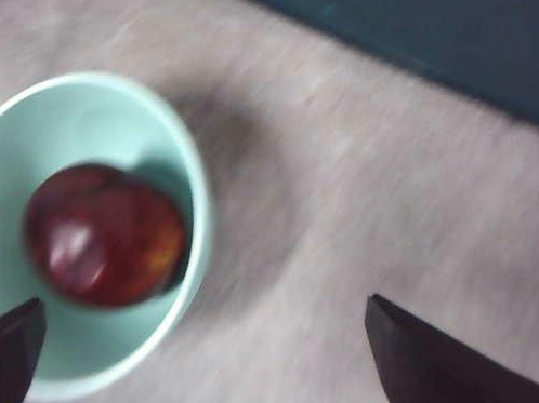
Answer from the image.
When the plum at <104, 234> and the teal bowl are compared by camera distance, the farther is the teal bowl.
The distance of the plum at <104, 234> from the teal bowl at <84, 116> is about 2.5 in.
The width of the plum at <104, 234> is 2.5 in.
